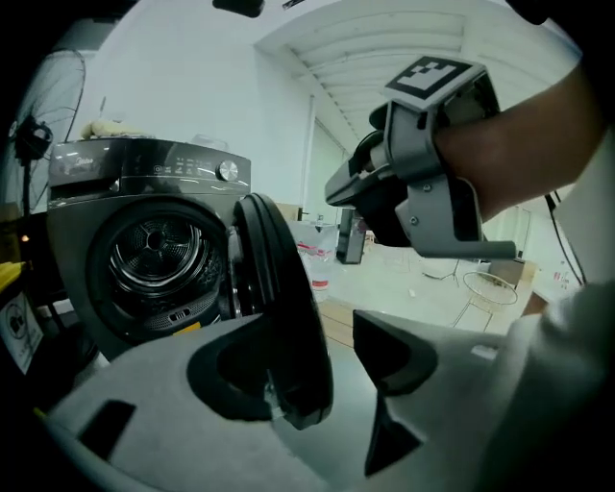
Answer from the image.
pixel column 275, row 178 z-depth: 5 feet
pixel column 298, row 162 distance from lens: 6 feet
pixel column 355, row 244 camera distance: 9 feet
camera depth of pixel column 328, row 330: 3 feet
